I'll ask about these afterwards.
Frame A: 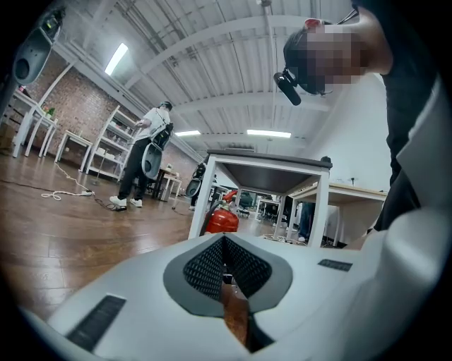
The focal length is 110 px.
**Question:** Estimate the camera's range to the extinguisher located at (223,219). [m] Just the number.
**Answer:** 0.35

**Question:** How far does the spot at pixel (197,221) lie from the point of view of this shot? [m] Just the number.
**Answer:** 0.65

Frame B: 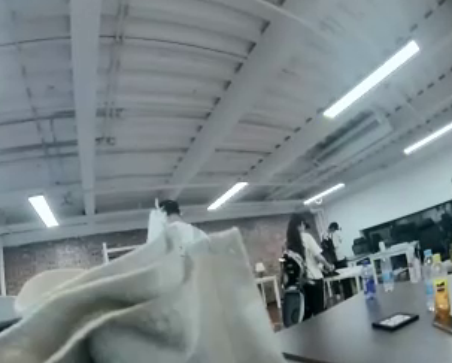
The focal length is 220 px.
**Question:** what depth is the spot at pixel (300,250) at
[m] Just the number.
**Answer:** 2.58

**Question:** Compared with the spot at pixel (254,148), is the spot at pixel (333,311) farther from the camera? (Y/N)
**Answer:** N.

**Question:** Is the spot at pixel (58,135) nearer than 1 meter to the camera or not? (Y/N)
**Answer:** N.

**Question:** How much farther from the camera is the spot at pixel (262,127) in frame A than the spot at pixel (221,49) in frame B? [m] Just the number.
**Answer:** 1.06

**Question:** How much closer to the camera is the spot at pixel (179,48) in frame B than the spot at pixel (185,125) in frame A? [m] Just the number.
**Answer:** 1.98

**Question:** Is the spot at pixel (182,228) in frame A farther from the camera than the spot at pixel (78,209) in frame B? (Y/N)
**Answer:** N.

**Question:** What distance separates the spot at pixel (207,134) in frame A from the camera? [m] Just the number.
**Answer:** 4.50

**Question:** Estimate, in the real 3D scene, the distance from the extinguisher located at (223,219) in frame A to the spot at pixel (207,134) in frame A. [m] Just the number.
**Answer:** 4.68

